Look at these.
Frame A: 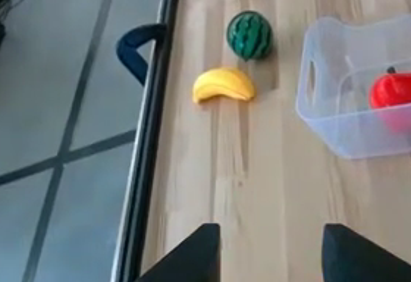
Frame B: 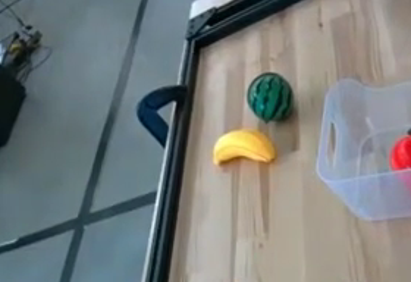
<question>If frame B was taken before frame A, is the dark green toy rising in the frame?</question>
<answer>Yes.</answer>
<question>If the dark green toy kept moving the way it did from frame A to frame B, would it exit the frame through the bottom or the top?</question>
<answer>The bottom.</answer>
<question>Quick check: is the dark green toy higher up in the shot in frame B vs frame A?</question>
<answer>No.</answer>
